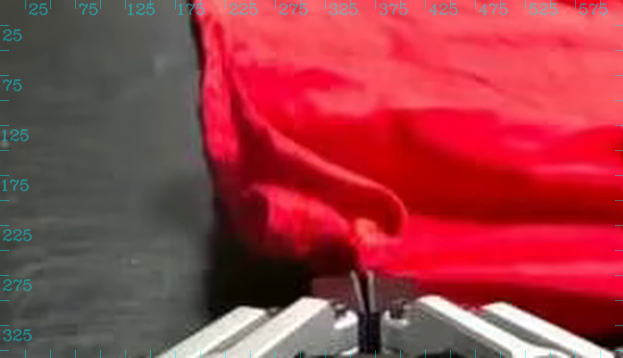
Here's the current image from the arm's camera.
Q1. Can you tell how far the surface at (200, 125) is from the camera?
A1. 30.9cm

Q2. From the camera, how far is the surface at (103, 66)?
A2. 34.2cm

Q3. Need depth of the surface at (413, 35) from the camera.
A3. 38.9cm

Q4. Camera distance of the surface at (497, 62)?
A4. 38.0cm

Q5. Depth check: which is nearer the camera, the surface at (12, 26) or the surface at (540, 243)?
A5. the surface at (540, 243)

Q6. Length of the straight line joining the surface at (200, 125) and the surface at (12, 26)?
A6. 12.6cm

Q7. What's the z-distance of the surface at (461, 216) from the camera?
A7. 26.5cm

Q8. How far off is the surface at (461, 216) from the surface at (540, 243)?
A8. 2.9cm

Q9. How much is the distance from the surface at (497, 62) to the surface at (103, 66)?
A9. 19.6cm

